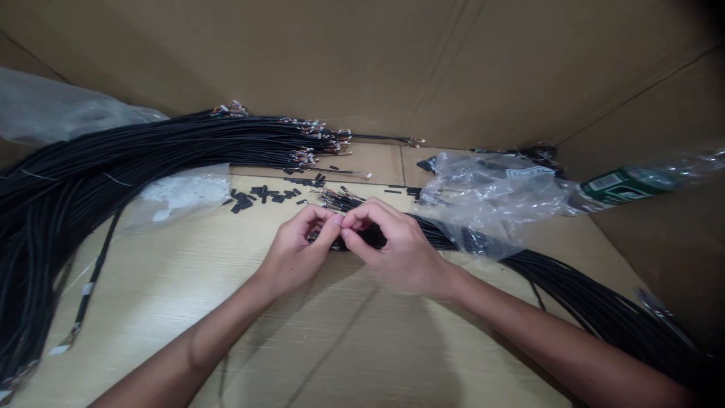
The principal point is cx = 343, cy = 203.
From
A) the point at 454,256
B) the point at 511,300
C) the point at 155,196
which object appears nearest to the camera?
the point at 511,300

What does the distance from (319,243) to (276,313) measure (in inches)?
6.40

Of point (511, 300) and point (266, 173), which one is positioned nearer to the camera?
point (511, 300)

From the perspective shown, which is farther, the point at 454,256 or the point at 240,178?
the point at 240,178

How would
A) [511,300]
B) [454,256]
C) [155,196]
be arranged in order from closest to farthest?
[511,300] < [454,256] < [155,196]

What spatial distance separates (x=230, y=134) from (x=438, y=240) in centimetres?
46.8

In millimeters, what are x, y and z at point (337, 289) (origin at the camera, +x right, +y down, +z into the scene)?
(-9, 165, 260)

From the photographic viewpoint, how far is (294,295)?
25.4cm

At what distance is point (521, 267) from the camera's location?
0.27m

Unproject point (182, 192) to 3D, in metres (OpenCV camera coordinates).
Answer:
(-0.320, -0.029, 0.355)

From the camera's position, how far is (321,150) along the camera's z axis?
1.364 feet

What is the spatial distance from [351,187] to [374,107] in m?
0.22

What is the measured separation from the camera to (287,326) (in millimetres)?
235

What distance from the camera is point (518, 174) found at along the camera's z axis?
281mm

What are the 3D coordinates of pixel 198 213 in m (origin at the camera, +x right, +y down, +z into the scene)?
(-0.270, 0.024, 0.333)

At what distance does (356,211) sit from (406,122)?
1.118 ft

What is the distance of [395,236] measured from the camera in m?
0.17

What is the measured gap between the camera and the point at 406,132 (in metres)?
0.42

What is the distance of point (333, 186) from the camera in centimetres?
38.0

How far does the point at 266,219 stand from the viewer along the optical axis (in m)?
0.33

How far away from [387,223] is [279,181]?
11.26 inches

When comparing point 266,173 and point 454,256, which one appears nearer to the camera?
point 454,256

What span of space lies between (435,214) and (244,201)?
368 mm
